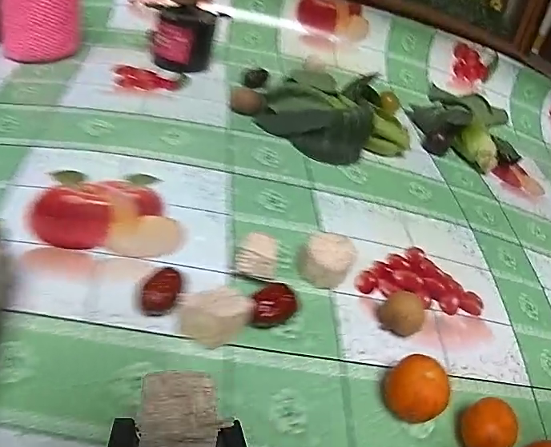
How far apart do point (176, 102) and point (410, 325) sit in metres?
0.259

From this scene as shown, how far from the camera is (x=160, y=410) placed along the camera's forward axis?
11.6 centimetres

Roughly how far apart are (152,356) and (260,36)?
451 millimetres

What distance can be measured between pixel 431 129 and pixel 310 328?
30.0 cm

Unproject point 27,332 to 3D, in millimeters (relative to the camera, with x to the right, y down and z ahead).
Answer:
(-112, 47, 199)

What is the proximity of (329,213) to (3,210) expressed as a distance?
206 mm

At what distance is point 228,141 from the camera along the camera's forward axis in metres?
0.369

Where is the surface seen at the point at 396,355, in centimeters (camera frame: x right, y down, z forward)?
(6.6, 6.8, 25.4)

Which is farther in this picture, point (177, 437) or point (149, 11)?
point (149, 11)

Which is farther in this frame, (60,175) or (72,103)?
(72,103)

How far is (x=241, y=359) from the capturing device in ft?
0.736

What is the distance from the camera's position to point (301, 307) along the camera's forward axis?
26.0 cm

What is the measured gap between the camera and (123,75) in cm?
41.9

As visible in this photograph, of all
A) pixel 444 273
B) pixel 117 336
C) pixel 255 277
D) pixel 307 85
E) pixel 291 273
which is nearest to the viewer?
pixel 117 336

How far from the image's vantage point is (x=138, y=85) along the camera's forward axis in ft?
1.344

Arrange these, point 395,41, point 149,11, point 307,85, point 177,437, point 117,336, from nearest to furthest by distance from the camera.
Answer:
1. point 177,437
2. point 117,336
3. point 307,85
4. point 149,11
5. point 395,41

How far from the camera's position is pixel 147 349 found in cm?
21.2

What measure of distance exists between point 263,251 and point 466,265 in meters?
0.169

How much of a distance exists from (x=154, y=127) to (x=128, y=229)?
11.8 cm

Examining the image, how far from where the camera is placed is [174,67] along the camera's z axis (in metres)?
0.445

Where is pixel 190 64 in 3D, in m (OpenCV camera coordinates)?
(-0.074, -0.152, 0.445)

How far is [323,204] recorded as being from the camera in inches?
13.29

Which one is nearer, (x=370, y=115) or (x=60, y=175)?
(x=60, y=175)
